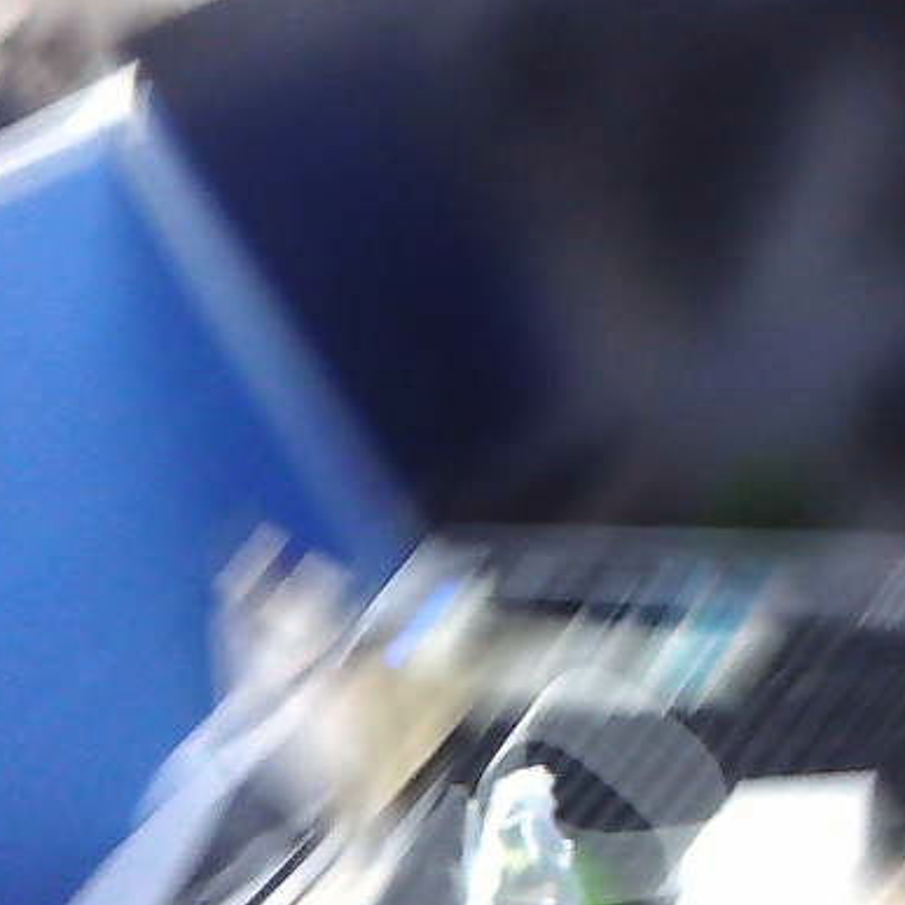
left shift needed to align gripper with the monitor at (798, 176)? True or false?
False
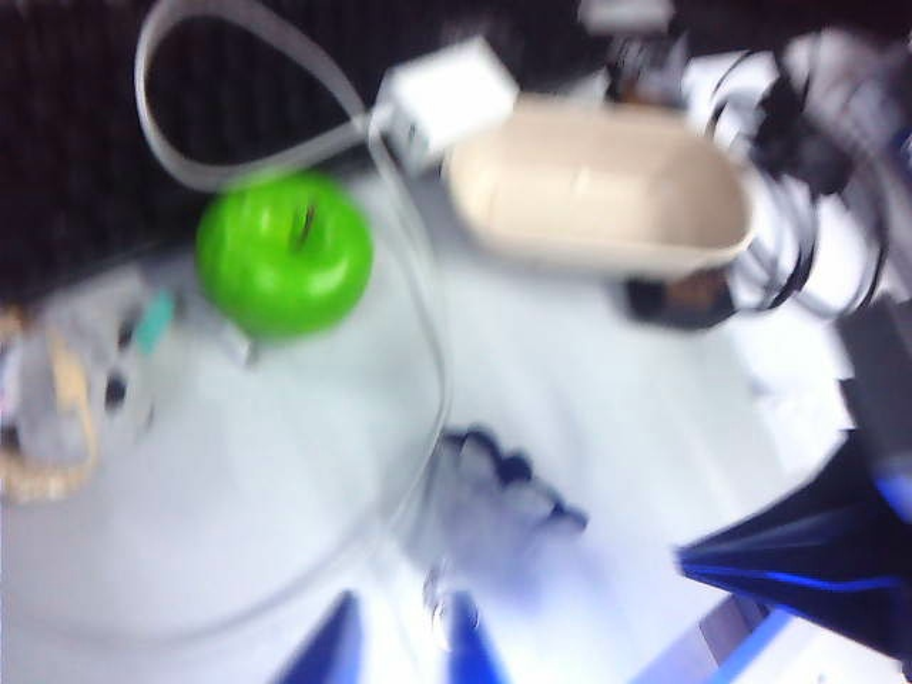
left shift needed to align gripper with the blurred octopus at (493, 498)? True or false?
False
